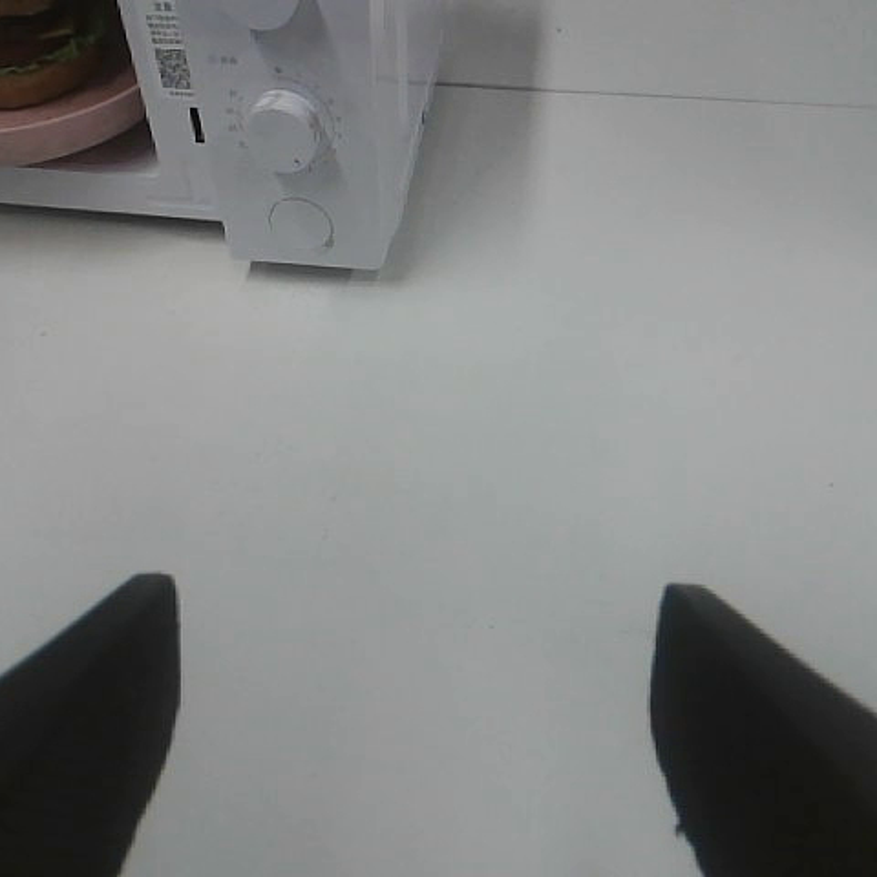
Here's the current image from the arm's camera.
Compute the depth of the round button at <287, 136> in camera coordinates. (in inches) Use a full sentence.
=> Looking through the camera, the round button at <287, 136> is about 17.1 in away.
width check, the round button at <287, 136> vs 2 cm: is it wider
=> Yes
